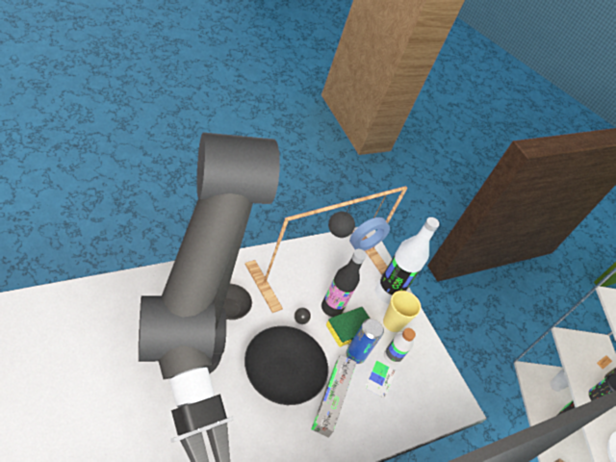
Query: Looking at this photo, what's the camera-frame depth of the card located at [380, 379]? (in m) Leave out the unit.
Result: 1.43
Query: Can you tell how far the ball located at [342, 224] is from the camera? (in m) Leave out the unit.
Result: 1.43
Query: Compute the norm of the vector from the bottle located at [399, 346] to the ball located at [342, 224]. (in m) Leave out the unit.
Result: 0.32
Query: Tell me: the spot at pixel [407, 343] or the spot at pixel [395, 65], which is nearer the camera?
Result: spot at pixel [407, 343]
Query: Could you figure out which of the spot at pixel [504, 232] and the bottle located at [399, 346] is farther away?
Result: spot at pixel [504, 232]
